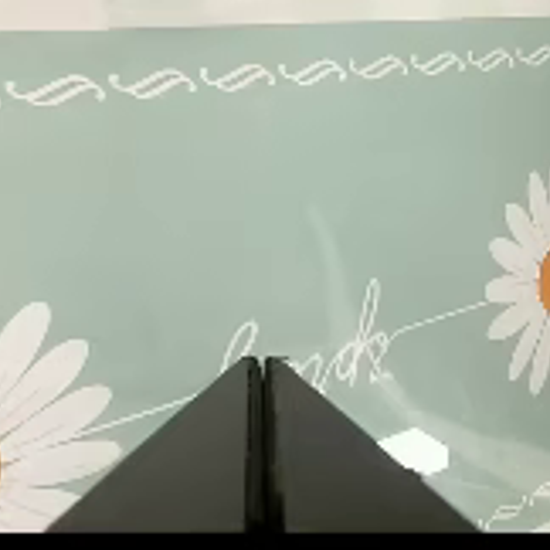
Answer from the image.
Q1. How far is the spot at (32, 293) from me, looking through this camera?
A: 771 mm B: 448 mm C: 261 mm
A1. C: 261 mm

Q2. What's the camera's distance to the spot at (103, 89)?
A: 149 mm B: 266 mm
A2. B: 266 mm

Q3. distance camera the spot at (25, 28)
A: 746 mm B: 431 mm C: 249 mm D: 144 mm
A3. C: 249 mm

